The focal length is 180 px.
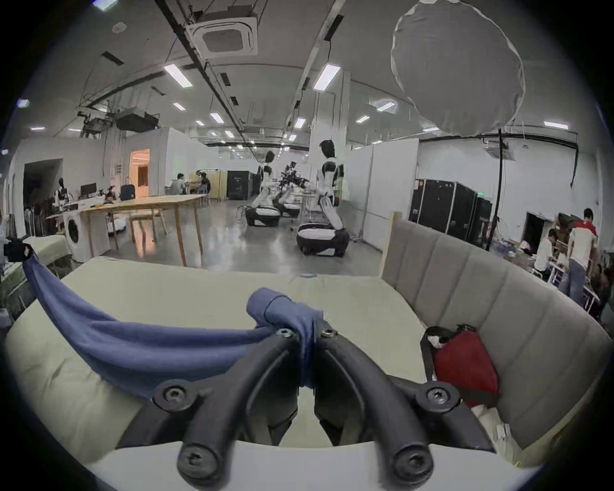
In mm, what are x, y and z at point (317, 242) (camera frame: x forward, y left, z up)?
(2348, -128, 48)

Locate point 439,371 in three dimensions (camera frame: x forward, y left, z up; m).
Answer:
(0.339, -0.375, -0.354)

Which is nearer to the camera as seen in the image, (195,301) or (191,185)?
(195,301)

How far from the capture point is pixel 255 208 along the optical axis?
3.576 m

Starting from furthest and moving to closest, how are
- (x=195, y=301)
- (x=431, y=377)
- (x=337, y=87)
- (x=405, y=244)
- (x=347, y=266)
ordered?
(x=337, y=87)
(x=347, y=266)
(x=405, y=244)
(x=195, y=301)
(x=431, y=377)

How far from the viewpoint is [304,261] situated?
227.2cm

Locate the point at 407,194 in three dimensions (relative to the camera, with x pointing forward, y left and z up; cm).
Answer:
(220.1, -138.5, 70.9)

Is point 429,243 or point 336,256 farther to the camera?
point 336,256

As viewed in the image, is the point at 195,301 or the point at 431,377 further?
the point at 195,301

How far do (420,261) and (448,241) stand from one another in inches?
6.73

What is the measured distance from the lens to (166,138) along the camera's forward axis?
14.646ft

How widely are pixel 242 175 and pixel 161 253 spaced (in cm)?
591.2

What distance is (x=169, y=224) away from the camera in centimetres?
335.6

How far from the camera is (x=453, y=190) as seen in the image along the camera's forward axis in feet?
8.938

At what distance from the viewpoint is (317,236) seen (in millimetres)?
2342

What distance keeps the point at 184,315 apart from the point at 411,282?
36.82 inches

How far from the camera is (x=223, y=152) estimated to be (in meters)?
6.645

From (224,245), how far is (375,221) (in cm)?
243.8

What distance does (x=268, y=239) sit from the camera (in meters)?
2.965

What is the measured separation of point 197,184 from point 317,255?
556.0 cm

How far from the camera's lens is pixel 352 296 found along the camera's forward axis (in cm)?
78.0

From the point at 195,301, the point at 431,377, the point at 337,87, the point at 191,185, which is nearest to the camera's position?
the point at 431,377

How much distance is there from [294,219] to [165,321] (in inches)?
168.38
